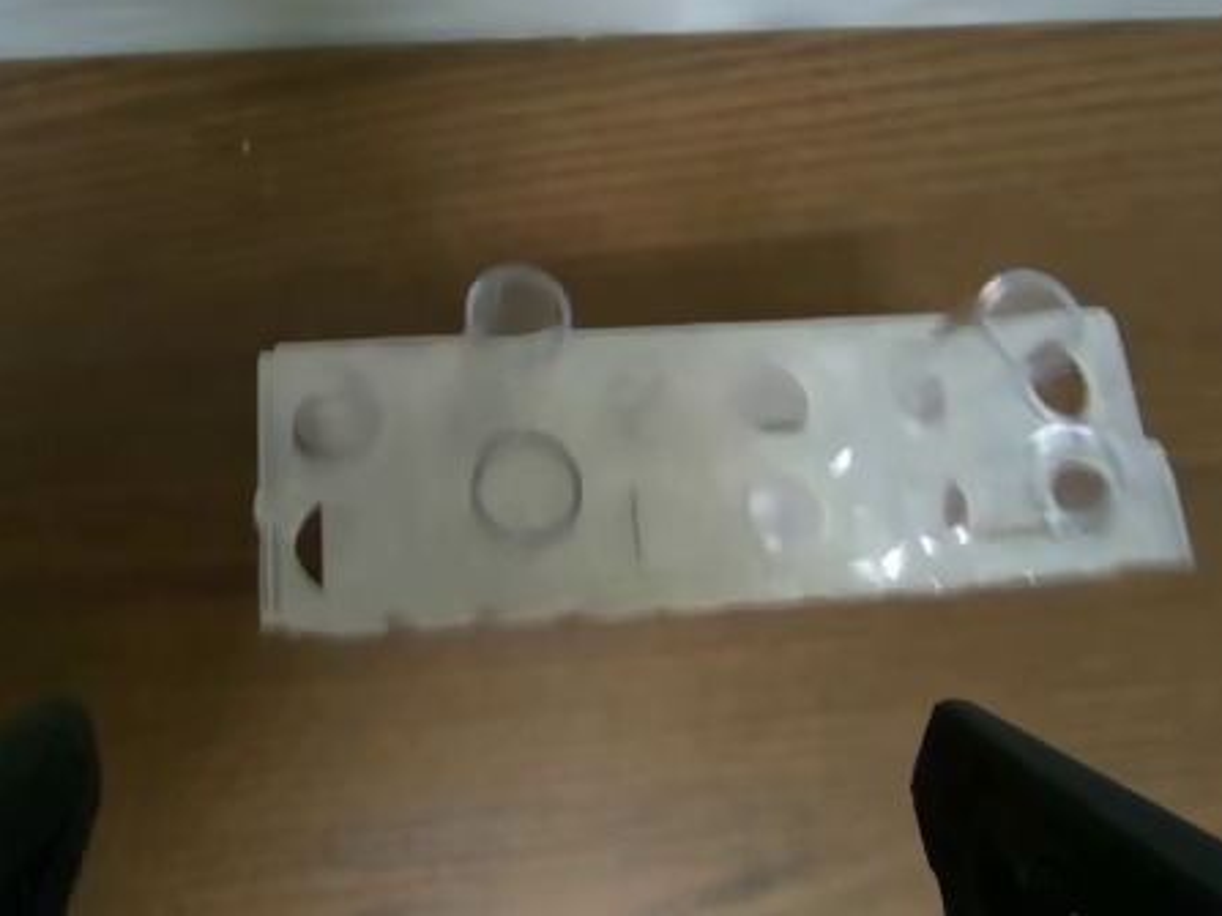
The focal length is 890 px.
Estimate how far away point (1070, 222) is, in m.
0.297
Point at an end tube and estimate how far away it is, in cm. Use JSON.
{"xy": [1026, 315], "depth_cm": 18.9}
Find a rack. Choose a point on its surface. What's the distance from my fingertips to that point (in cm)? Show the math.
Where the fingertips would meet: pixel (502, 754), depth ≈ 9.6 cm
Rack: pixel (709, 523), depth ≈ 17.4 cm
Ahead = object depth - fingertip depth = 17.4 - 9.6 = 7.8 cm
Right of the fingertips ≈ 4.1 cm
Down from the fingertips ≈ -1.7 cm
Total distance = √(ahead² + right² + down²) = √(7.8² + 4.1² + (-1.7)²) = 9.0 cm
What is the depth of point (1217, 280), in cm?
29.5
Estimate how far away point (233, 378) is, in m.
0.266
